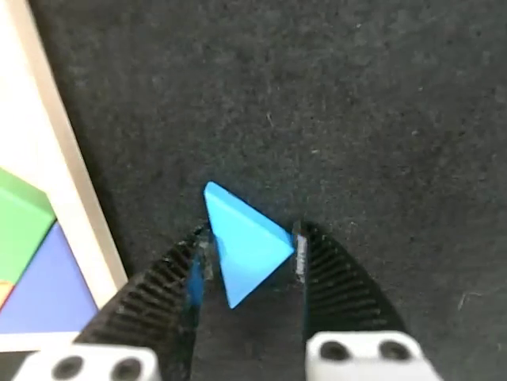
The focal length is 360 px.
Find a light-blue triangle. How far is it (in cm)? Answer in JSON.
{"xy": [254, 245], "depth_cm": 12.8}
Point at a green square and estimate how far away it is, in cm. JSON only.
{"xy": [27, 214], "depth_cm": 11.7}
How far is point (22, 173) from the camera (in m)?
0.117
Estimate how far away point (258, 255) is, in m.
0.130
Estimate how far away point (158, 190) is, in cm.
12.2
